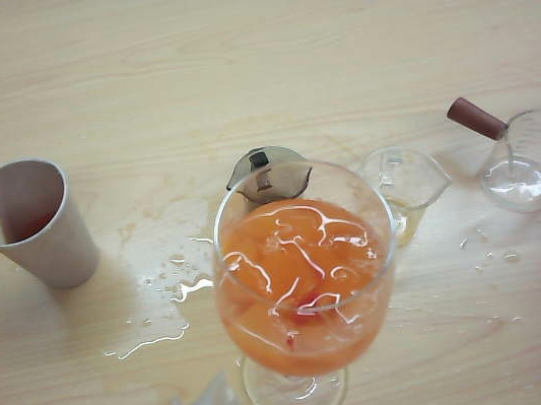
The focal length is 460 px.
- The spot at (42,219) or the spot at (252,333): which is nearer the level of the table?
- the spot at (42,219)
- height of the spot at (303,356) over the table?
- approximately 6.4 in
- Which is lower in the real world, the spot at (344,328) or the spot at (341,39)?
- the spot at (341,39)
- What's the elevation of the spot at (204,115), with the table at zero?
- approximately 0.0 in
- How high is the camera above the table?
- approximately 13.5 in
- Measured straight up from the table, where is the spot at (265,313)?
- approximately 6.8 in
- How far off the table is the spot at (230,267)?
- approximately 6.6 in
